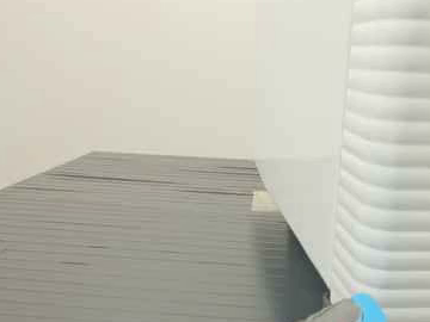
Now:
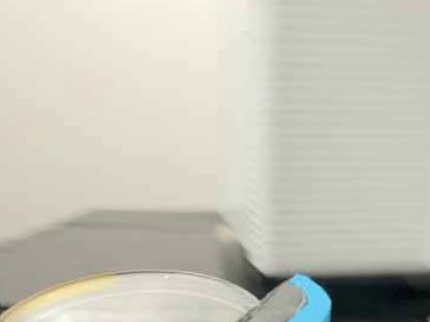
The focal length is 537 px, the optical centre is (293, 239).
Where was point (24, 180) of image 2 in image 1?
[13, 113]
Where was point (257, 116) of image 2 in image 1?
[381, 44]
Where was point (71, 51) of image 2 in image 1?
out of view
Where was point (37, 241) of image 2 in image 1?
[17, 202]
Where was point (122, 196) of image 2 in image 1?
[129, 137]
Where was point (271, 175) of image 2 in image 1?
[400, 165]
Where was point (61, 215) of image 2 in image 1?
[57, 157]
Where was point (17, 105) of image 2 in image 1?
[2, 20]
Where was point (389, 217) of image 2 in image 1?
out of view
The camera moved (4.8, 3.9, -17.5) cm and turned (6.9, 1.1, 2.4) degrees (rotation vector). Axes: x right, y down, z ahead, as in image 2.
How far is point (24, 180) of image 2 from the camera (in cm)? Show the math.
In image 1: (13, 113)
Lens distortion: small
With the camera's turn undone = (13, 113) rotated by (-6.9, -1.1, -2.4) degrees = (2, 191)
Shift in x = 2 − 24 = -22 px
Pixels from centre = 2 − 293 = -291 px
Depth = (focal length × move right − pixels from centre × move ahead) / shift = (537 × 4.8 − (-291) × (-17.5)) / (-22) = (2577.6 − 5092.5) / (-22) = -2514.9 / (-22) = 114.3 cm
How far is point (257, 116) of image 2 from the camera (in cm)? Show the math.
In image 1: (381, 44)
Lens distortion: small
With the camera's turn undone = (381, 44) rotated by (-6.9, -1.1, -2.4) degrees = (361, 112)
Shift in x = 361 − 257 = 104 px
Pixels from centre = 361 − 293 = 68 px
Depth = (focal length × move right − pixels from centre × move ahead) / shift = (537 × 4.8 − 68 × (-17.5)) / 104 = (2577.6 − (-1190)) / 104 = 3767.6 / 104 = 36.2 cm
